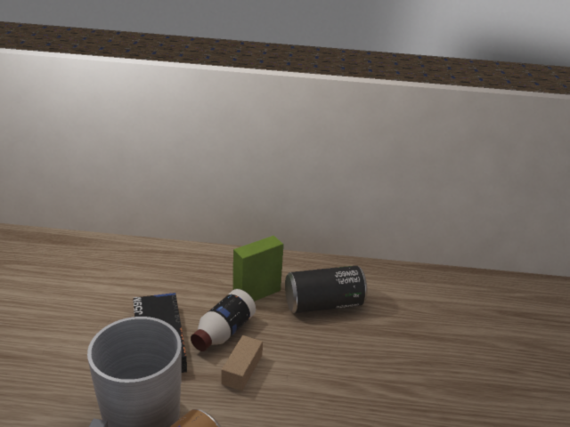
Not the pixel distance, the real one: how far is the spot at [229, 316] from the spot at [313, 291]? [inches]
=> Approx. 5 inches.
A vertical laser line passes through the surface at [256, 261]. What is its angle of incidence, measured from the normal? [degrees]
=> Approx. 90°.
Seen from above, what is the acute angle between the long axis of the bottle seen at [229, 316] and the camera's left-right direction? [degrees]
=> Approx. 57°.
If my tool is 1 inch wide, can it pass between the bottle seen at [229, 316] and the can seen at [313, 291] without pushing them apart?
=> Yes.
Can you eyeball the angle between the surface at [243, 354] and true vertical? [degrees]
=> Approx. 90°.
